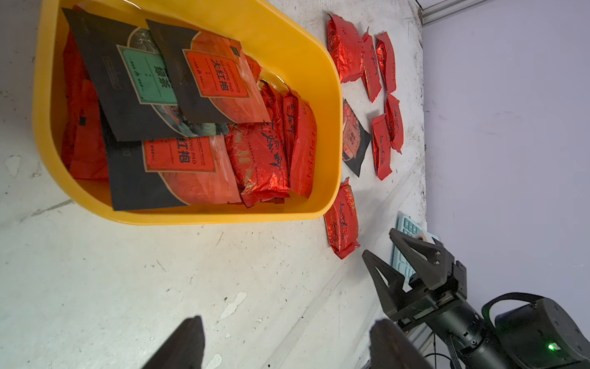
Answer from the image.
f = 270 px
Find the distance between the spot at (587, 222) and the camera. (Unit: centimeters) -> Its depth is about 54.8 centimeters.
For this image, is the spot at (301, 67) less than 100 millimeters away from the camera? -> No.
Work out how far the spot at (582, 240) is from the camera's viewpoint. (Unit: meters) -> That's 0.553 meters.
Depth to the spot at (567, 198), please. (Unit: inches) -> I'd estimate 22.3 inches.
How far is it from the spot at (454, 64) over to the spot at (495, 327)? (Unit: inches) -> 23.4 inches or so.
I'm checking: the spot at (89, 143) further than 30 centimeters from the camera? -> No.
